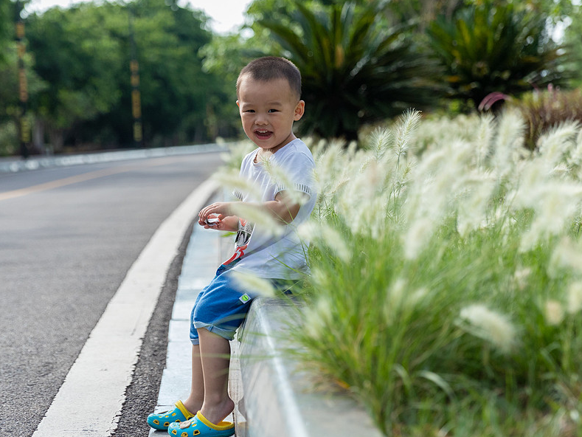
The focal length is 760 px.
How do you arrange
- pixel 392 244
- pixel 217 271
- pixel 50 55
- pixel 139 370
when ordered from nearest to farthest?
pixel 392 244, pixel 217 271, pixel 139 370, pixel 50 55

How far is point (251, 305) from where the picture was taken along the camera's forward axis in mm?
2485

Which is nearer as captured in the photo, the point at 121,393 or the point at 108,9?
the point at 121,393

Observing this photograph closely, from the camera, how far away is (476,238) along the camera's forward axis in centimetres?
221

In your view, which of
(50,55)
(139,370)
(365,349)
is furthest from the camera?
(50,55)

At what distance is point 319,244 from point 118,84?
5266 cm

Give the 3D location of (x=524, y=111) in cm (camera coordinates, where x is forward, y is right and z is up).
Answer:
(695, 217, 99)

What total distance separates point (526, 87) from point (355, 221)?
27.9ft

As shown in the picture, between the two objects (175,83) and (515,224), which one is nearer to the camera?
(515,224)

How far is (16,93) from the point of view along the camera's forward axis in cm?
3702

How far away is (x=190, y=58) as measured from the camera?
61252 millimetres

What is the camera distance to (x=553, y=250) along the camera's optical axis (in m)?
1.92

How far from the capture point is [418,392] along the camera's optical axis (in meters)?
1.66

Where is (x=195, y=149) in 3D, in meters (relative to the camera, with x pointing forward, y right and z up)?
(49.05, -6.17, 4.45)

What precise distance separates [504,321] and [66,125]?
50.1 m

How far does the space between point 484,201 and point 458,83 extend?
28.0ft

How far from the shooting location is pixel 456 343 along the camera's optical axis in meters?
1.68

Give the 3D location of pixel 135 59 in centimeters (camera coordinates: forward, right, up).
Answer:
(4989, -1018, 1041)

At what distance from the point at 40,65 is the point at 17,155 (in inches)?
197

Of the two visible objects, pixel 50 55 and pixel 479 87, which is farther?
pixel 50 55

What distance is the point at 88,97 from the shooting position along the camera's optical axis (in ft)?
146

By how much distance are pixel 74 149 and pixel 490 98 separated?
43924 mm

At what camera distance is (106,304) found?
479 cm
